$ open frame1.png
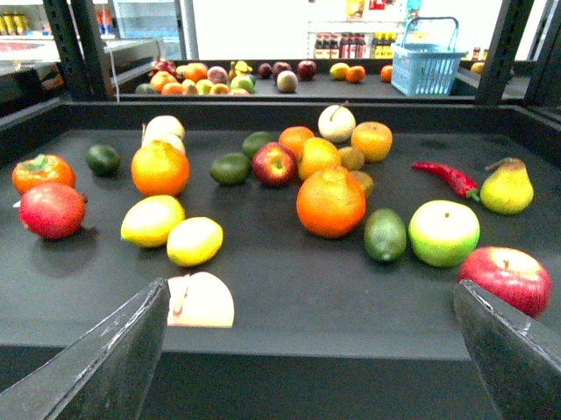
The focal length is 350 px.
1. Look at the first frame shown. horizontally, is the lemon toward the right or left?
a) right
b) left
b)
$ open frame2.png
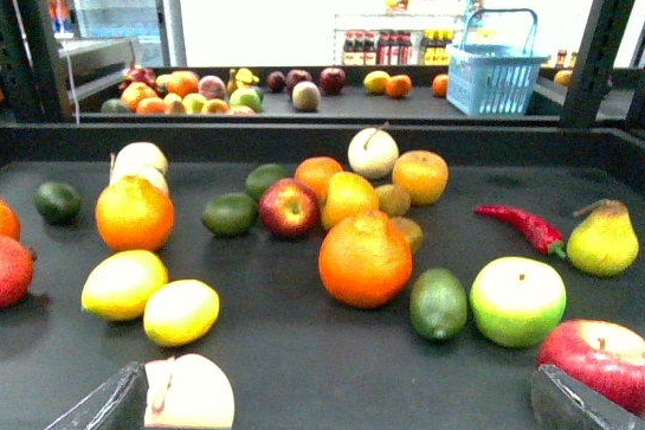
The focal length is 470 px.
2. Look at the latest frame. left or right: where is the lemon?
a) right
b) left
b)
